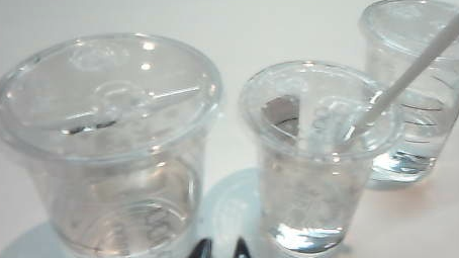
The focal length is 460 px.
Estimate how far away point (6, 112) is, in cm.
18.1
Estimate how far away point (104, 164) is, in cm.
16.6
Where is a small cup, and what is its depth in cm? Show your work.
Location: (301, 106)
Edge pixels: (310, 62), (344, 235)
Size in the image = sqrt((344 - 310)^2 + (235 - 62)^2) = 176 px
Actual size: about 11.2 cm
Distance from the camera = focal length * actual size / size in the image = 460 * 11.2 / 176 = 29.3 cm
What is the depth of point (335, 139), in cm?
24.7
